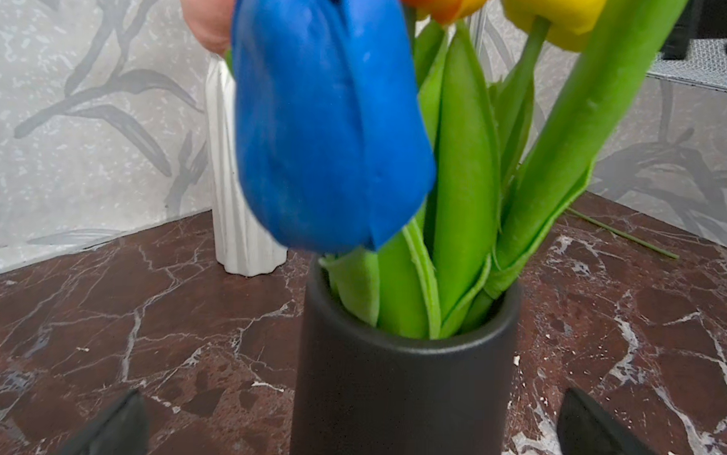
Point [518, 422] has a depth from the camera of 355 mm.
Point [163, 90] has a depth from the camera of 518 mm.
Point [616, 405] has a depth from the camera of 376 mm.
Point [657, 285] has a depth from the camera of 515 mm.
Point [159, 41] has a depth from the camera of 491 mm.
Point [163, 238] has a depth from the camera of 519 mm.
